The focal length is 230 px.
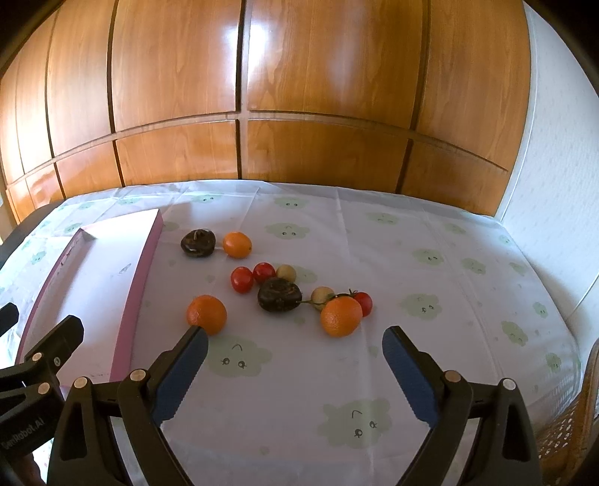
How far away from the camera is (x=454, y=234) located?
39.4cm

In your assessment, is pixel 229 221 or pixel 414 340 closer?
pixel 414 340

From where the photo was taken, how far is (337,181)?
502 mm

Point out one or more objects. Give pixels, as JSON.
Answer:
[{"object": "white wall", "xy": [554, 168]}, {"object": "wicker chair", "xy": [576, 430]}]

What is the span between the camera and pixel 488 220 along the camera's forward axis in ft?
1.576

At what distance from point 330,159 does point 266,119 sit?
167 millimetres

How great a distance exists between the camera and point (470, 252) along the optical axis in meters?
0.355

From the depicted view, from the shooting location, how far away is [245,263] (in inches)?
11.49

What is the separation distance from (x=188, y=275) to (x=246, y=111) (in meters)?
0.365

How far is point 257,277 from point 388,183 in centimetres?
41.0

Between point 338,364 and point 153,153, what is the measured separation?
60.3cm

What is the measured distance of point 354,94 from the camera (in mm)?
367

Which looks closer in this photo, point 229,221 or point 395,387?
point 395,387

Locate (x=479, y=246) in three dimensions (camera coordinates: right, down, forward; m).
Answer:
(0.392, -0.030, 0.374)

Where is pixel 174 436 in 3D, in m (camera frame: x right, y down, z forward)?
(-0.098, 0.143, 0.126)

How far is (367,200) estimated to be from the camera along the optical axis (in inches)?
17.93

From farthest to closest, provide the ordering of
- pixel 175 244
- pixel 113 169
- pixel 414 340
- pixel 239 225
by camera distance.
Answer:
pixel 113 169
pixel 239 225
pixel 175 244
pixel 414 340

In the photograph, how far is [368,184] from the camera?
501 mm
